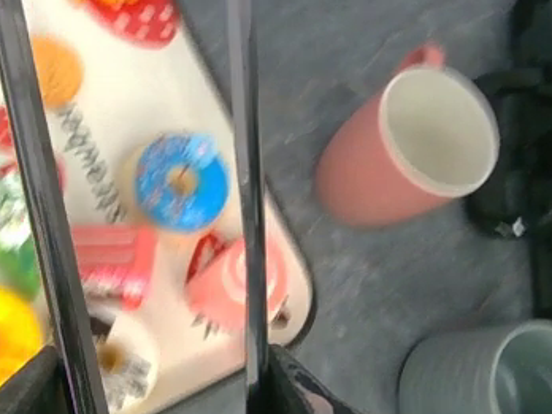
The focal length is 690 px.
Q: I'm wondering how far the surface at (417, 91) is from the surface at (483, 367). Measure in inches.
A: 7 inches.
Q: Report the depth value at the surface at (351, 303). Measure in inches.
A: 19 inches.
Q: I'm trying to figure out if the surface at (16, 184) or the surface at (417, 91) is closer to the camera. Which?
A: The surface at (16, 184).
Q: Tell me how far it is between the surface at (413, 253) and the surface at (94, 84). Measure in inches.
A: 10 inches.
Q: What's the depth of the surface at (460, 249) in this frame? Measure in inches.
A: 22 inches.
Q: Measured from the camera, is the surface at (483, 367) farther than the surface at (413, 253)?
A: No.
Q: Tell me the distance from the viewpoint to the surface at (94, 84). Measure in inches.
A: 18 inches.
